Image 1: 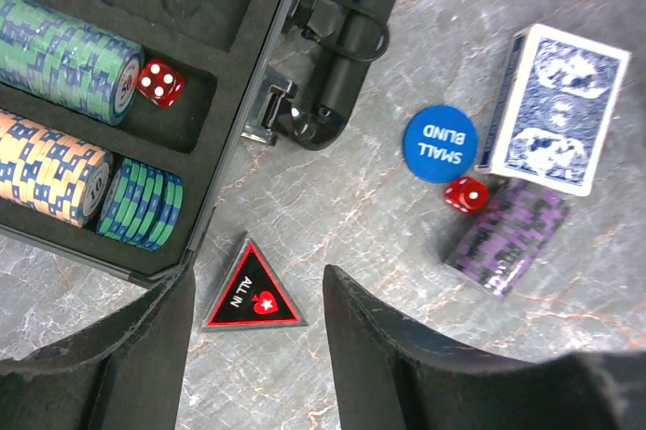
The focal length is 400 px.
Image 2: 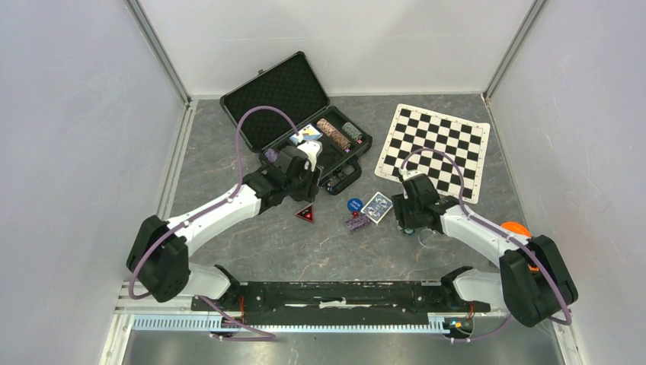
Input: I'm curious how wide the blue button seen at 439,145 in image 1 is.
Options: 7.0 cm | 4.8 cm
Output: 4.8 cm
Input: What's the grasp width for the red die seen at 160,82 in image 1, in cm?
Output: 2.0 cm.
